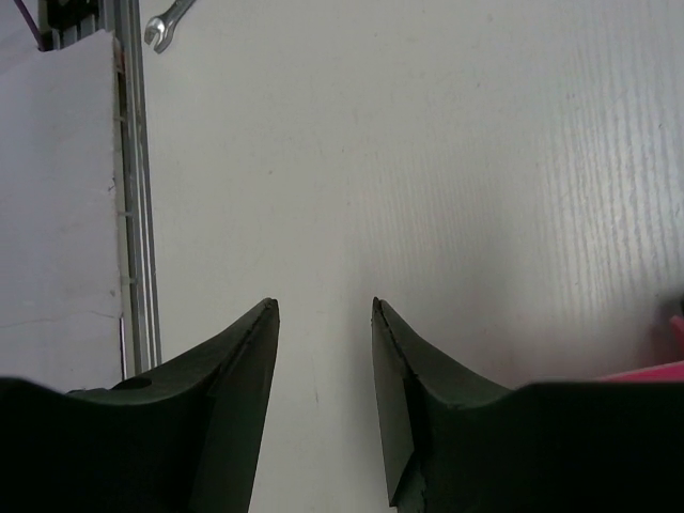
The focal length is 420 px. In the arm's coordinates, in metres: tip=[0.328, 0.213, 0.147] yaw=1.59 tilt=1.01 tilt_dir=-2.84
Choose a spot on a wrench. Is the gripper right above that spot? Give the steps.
Wrench: at (169, 24)
Where the gripper would land: (417, 300)
Gap right in the image ≈ -0.225 m
Gap up in the image ≈ 0.245 m
Image right, in the arm's axes = (cos(yaw), sin(yaw)) = (cos(1.59), sin(1.59)) = (-0.019, 1.000)
Image up, in the arm's axes = (-sin(yaw), cos(yaw)) = (-1.000, -0.019)
Move = gap right × image right + gap up × image up = -0.225 × (-0.019, 1.000) + 0.245 × (-1.000, -0.019) = (-0.241, -0.230) m
Goal = tip + move = (0.328, 0.213) + (-0.241, -0.230) = (0.087, -0.017) m
Distance to move = √((-0.241)² + (-0.230)²) = 0.333 m
Lined up (within 0.02 m)? 0.333 ≥ 0.02, so no
